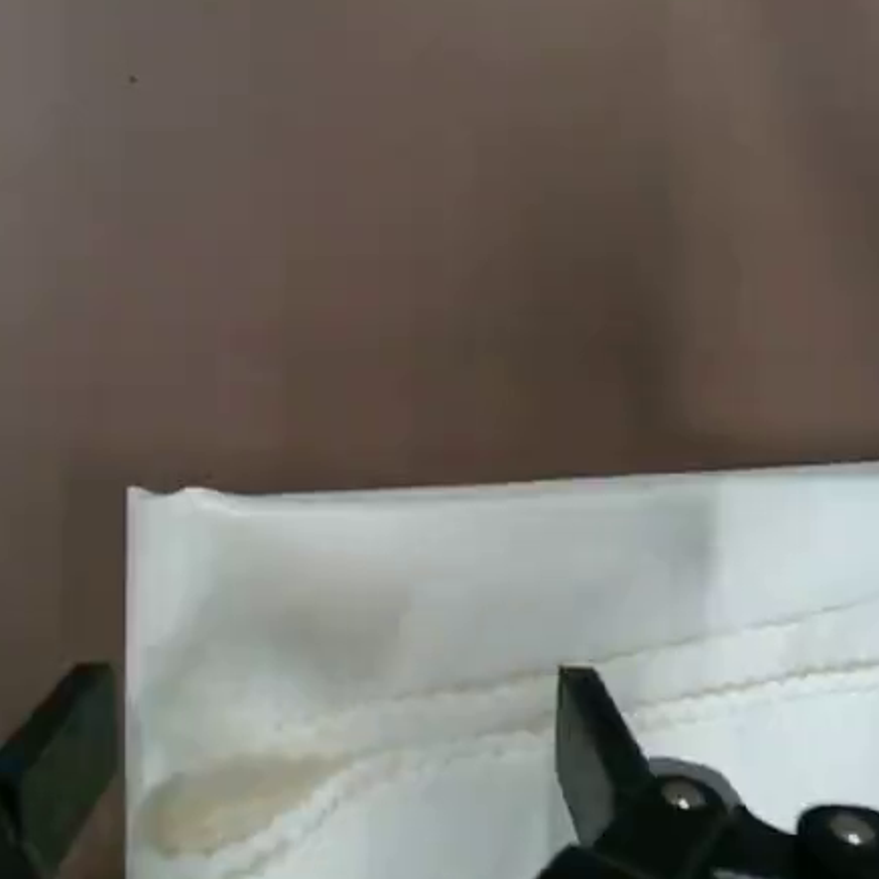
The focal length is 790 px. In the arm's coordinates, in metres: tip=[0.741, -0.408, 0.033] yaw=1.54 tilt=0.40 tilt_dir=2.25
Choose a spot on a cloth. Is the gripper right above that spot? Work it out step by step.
Cloth: at (803, 630)
Spot straight below the gripper: (318, 665)
Offset right in the image ≈ 0.135 m
Offset up in the image ≈ 0.003 m
Image right, in the arm's axes = (cos(yaw), sin(yaw)) = (cos(1.54), sin(1.54)) = (0.031, 1.000)
Image up, in the arm's axes = (-sin(yaw), cos(yaw)) = (-1.000, 0.031)
Move = offset right × image right + offset up × image up = 0.135 × (0.031, 1.000) + 0.003 × (-1.000, 0.031) = (0.001, 0.135) m
Goal = tip + move = (0.741, -0.408) + (0.001, 0.135) = (0.742, -0.273) m
Length of the move = √(0.001² + 0.135²) = 0.135 m
Lined up (within 0.02 m)? 0.135 ≥ 0.02, so no
